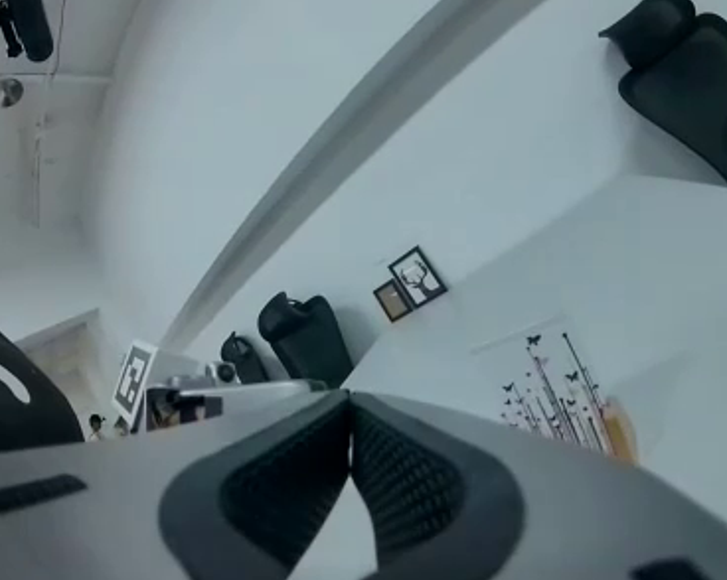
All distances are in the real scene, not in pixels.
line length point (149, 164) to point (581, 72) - 1877 millimeters
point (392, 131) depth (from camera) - 885 millimeters
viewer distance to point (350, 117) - 894 millimeters
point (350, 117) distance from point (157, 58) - 1088 millimeters
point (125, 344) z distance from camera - 2335 millimeters
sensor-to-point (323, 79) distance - 775 millimeters
